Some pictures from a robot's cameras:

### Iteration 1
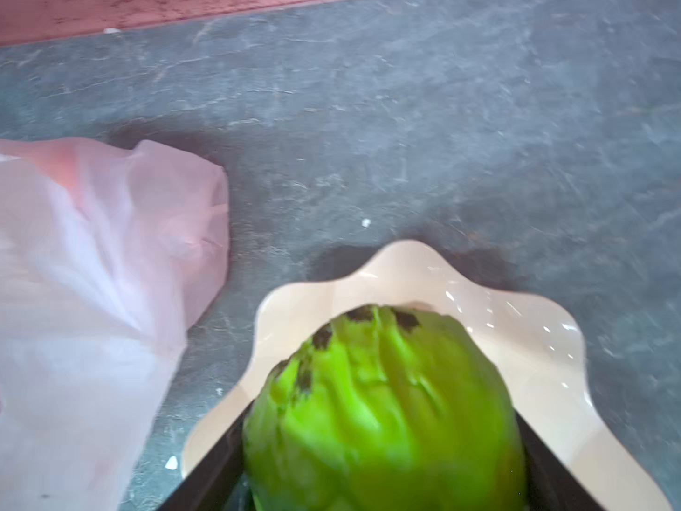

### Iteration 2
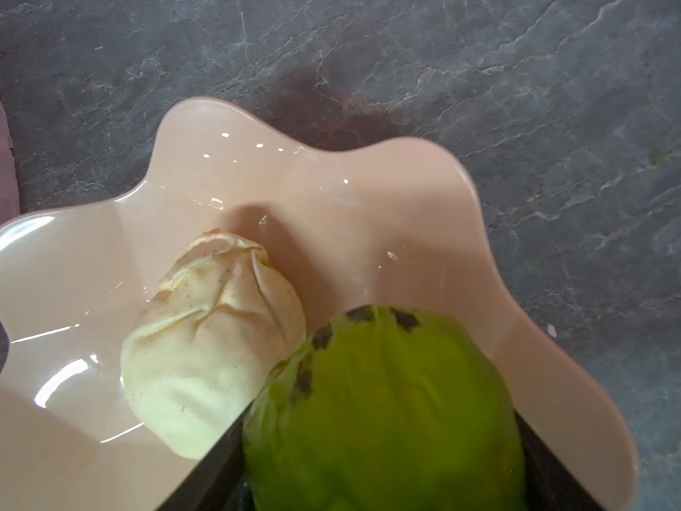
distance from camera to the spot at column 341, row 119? 0.183 m.
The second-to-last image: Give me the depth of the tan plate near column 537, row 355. 0.182 m.
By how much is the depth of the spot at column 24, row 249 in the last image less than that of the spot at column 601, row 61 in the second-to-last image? 0.128 m.
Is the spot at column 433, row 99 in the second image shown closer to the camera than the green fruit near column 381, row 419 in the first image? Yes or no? No.
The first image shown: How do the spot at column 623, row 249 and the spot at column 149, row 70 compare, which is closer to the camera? The spot at column 623, row 249.
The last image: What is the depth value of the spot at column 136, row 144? 0.215 m.
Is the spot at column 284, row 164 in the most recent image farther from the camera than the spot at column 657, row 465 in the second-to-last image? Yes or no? No.
